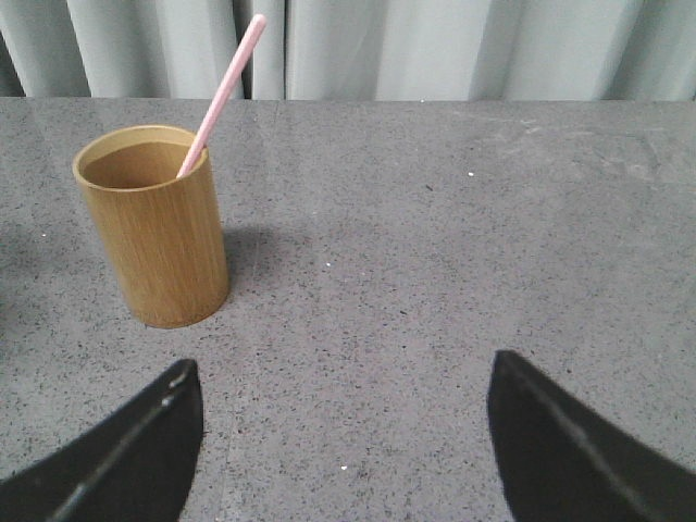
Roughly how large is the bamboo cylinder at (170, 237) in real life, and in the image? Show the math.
Physical span: about 14.6 cm
Edge pixels: (127, 128), (203, 317)
Apparent span = sqrt((203 - 127)^2 + (317 - 128)^2) = 204 px
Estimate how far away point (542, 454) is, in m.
0.09
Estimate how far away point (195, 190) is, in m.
0.34
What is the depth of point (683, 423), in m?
0.36
